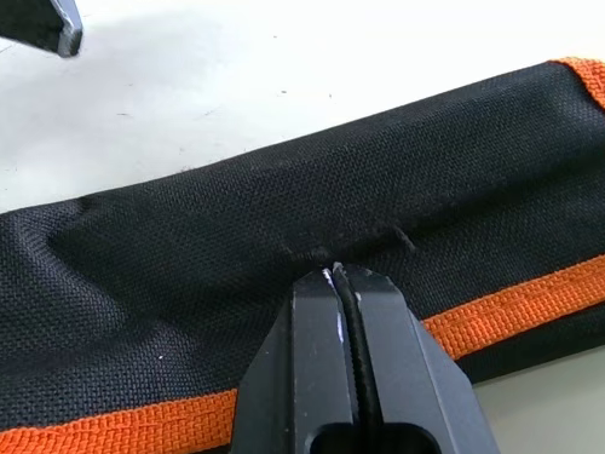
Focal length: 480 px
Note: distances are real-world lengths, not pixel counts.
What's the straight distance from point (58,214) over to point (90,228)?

Close to 0.4 in.

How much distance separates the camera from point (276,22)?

It's roughly 6.4 in from the lens.

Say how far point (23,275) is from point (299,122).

Approximately 3.2 in.

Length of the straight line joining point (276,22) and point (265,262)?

I get 3.8 in.

